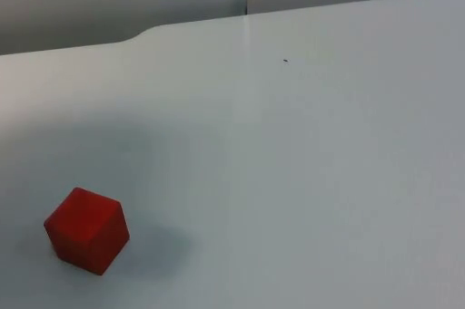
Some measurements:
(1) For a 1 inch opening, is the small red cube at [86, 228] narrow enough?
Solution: No.
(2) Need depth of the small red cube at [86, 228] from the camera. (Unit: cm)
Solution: 46.8
